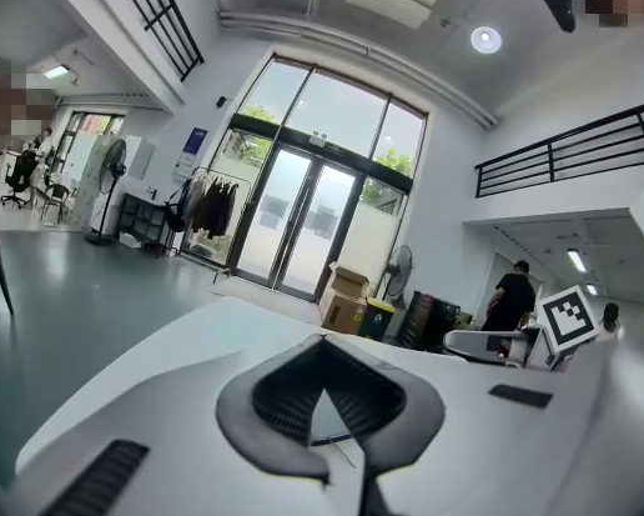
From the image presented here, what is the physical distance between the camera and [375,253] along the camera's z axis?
10.761 ft

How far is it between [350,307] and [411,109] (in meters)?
4.15

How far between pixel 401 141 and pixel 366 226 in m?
1.90

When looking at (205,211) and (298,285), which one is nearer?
(205,211)

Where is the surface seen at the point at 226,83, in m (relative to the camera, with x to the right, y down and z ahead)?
(-1.732, -3.116, 2.377)

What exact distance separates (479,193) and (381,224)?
2.17 metres

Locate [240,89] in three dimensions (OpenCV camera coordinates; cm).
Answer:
(-144.4, -293.1, 243.1)

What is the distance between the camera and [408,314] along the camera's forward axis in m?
2.82

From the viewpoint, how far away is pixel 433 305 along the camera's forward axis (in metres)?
2.38

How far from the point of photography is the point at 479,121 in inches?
111.18

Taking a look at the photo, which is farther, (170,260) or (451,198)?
(451,198)

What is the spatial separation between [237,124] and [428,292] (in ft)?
15.07

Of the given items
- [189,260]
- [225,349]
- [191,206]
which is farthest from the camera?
[189,260]

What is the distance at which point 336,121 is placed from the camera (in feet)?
9.81

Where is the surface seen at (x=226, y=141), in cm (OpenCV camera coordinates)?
(-171.8, -206.0, 281.2)

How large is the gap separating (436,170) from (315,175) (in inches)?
88.55

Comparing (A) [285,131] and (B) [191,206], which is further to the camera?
(A) [285,131]

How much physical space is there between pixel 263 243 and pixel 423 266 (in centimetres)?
277.3

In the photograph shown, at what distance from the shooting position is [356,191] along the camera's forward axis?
10.258ft

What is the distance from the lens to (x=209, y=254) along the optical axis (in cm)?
306.1

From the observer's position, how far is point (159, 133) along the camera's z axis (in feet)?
7.59

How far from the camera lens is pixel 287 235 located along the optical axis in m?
3.08

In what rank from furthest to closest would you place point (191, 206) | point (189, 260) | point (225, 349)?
point (189, 260)
point (191, 206)
point (225, 349)
